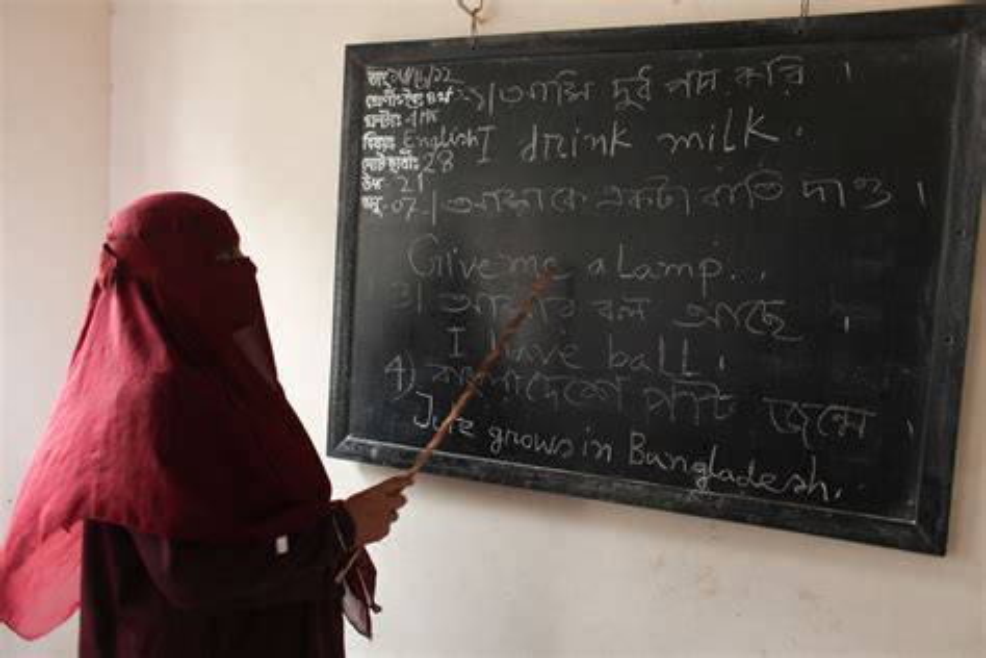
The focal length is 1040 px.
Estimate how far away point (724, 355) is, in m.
1.63
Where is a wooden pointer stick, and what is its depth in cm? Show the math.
Position in the image: (469, 390)
Opposite edges: (335, 581), (552, 269)
Size in the image = √((552 − 335)² + (581 − 269)²) = 380 px
Physical size ≈ 63.0 cm
Depth = focal length × physical size ÷ size in the image = 1040 × 63.0 ÷ 380 = 172.4 cm
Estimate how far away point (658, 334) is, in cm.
167.0
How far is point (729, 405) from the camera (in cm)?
163.0
